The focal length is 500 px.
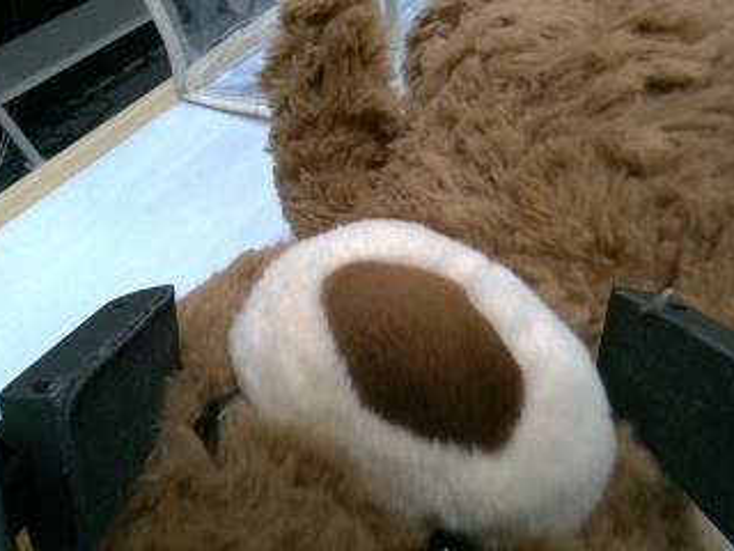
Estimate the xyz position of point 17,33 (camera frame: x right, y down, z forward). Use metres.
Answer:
(-1.153, -0.799, 1.564)

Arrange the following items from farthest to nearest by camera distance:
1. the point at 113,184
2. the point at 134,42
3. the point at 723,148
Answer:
the point at 134,42 → the point at 113,184 → the point at 723,148

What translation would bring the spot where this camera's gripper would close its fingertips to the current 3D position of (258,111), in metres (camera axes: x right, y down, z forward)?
(-0.083, -0.123, 0.237)

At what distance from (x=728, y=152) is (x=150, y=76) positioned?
2.29m

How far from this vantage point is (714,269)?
115 mm

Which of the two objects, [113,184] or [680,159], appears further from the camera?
[113,184]

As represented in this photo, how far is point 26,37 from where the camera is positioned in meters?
1.58

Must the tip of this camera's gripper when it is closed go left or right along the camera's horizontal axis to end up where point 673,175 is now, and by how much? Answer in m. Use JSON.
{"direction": "right", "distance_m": 0.071}

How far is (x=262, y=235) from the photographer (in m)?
0.27

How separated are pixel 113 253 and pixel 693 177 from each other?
0.907ft

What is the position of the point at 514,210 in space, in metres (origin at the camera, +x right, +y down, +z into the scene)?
(0.037, -0.016, 0.127)

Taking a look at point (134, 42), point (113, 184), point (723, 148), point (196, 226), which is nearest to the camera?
point (723, 148)

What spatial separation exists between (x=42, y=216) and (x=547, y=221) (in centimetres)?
33.1

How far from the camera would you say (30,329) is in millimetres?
253

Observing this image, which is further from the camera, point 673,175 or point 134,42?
point 134,42

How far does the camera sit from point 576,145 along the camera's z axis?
0.13 meters

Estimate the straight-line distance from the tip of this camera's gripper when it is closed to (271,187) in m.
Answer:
0.20

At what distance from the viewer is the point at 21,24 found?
61.33 inches

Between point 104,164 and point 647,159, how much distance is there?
347 mm

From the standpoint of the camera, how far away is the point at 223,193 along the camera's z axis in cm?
30.0

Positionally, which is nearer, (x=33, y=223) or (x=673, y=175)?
(x=673, y=175)

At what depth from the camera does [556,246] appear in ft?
0.38

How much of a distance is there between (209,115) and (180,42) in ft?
0.20

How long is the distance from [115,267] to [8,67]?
1.82 meters

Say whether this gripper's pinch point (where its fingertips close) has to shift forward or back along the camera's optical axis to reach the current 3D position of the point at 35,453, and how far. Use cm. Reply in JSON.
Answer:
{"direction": "back", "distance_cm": 5.5}

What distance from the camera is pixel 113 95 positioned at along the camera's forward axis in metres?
1.98

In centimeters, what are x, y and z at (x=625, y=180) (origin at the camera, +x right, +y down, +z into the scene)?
(6.5, -2.4, 12.9)
